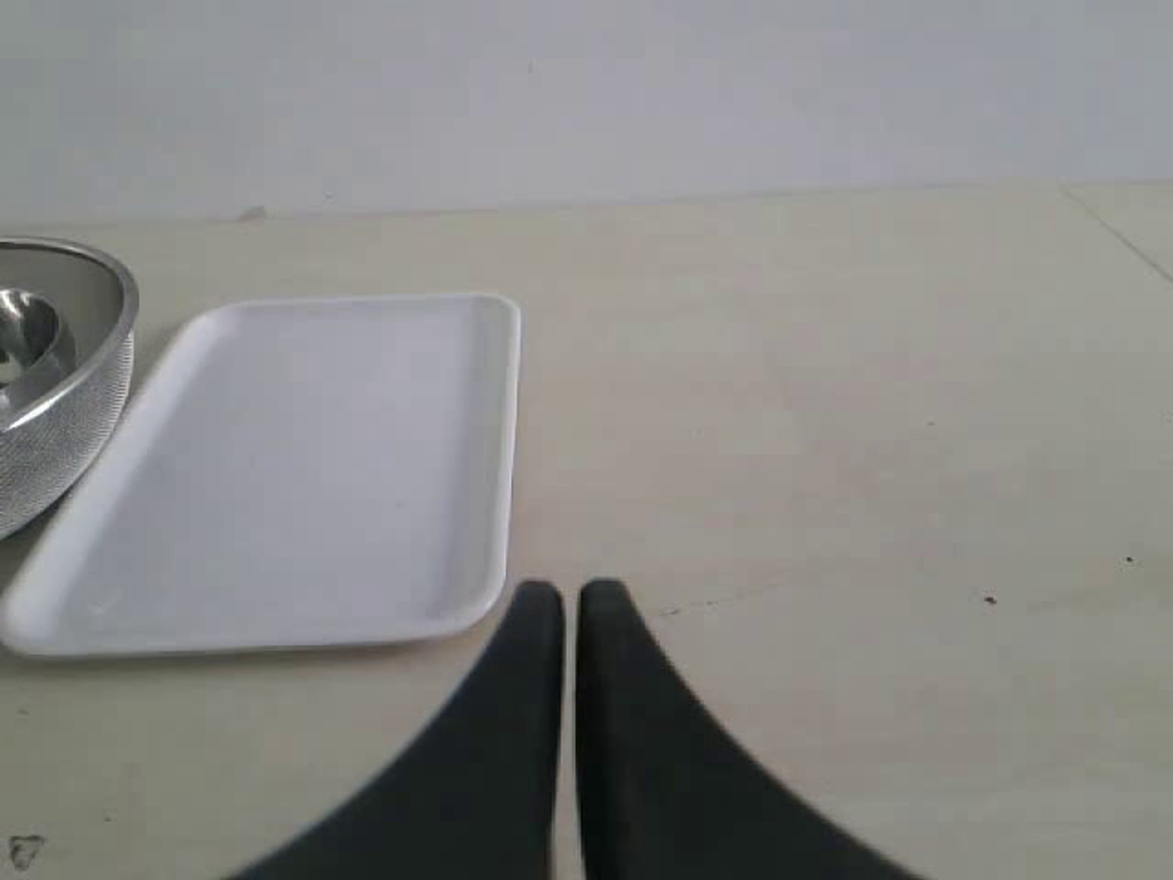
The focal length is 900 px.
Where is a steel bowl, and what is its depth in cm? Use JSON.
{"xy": [55, 367], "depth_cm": 38.4}
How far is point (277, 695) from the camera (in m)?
0.330
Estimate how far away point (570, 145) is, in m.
0.648
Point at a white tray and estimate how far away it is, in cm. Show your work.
Pixel: (314, 461)
Edge pixels: (79, 482), (511, 466)
Size in pixels = sqrt((511 - 79)^2 + (482 - 466)^2) = 432 px
Physical size: about 19.7 cm
Distance from the camera = focal length * physical size / size in pixels = 900 * 19.7 / 432 = 41.0 cm
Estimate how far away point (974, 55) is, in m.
0.613
